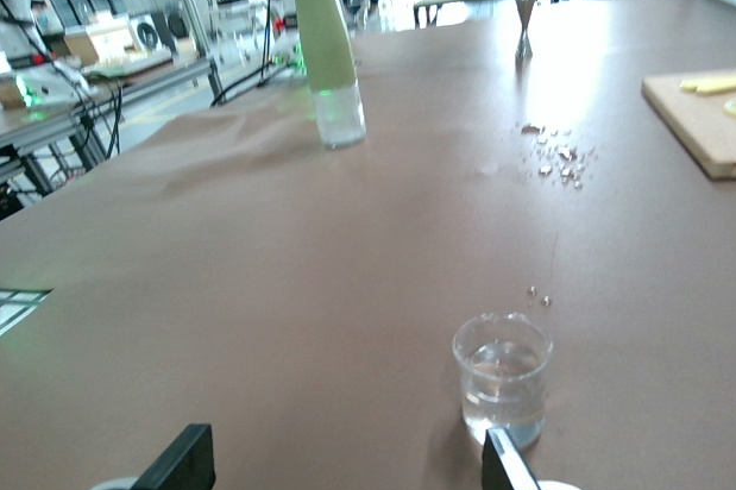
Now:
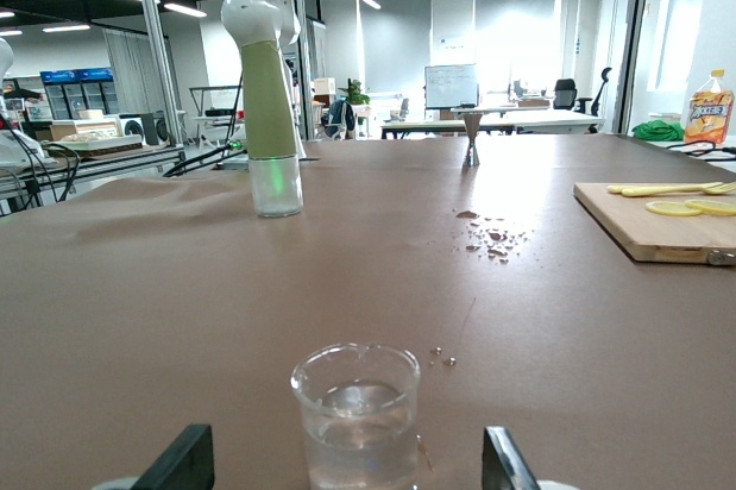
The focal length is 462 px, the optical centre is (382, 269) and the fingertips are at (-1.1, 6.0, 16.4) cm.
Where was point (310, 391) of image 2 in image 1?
[465, 356]
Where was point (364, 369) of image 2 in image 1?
[498, 332]
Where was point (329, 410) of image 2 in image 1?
[479, 369]
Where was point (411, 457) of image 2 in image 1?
[541, 399]
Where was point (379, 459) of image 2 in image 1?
[522, 402]
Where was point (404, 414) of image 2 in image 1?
[540, 375]
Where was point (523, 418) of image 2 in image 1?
[617, 352]
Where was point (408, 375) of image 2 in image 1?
[540, 342]
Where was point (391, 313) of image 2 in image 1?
[483, 253]
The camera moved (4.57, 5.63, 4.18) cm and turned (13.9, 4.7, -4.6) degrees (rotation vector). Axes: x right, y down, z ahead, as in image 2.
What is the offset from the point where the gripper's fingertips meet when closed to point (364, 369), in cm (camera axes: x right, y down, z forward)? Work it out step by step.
Same point in image 1: (498, 332)
Lens distortion: small
Corrected for the turn = (498, 332) rotated by (-13.9, -4.7, 4.6) degrees = (454, 459)
Disparity in x = 454 - 364 = 90 px
Pixels from centre = 454 - 382 = 72 px
Depth = (focal length * move right - pixels from centre * move ahead) / disparity = (462 * 4.57 - 72 * 4.18) / 90 = (2111.34 - 300.96) / 90 = 1810.38 / 90 = 20.1 cm
Right of the camera = (x - centre x) * depth / focal length = (364 - 382) * 20.1 / 462 = -0.8 cm
Down from the camera = (y - centre y) * depth / focal length = (369 - 269) * 20.1 / 462 = 4.4 cm
From the fingertips = (right, down, depth) - fingertips = (-0.8, 4.4, 20.1) - (-1.1, 6.0, 16.4) = (0.3, -1.6, 3.7) cm
Between the fingers? no
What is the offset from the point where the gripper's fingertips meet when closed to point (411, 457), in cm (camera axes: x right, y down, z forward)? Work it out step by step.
Same point in image 1: (541, 399)
Lens distortion: small
Corrected for the turn = (541, 399) rotated by (-13.9, -4.7, 4.6) degrees = (498, 539)
Disparity in x = 498 - 411 = 87 px
Pixels from centre = 498 - 382 = 116 px
Depth = (focal length * move right - pixels from centre * move ahead) / disparity = (462 * 4.57 - 116 * 4.18) / 87 = (2111.34 - 484.88) / 87 = 1626.46 / 87 = 18.7 cm
Right of the camera = (x - centre x) * depth / focal length = (411 - 382) * 18.7 / 462 = 1.2 cm
Down from the camera = (y - centre y) * depth / focal length = (457 - 269) * 18.7 / 462 = 7.6 cm
From the fingertips = (right, down, depth) - fingertips = (1.2, 7.6, 18.7) - (-1.1, 6.0, 16.4) = (2.3, 1.6, 2.3) cm
Between the fingers? no
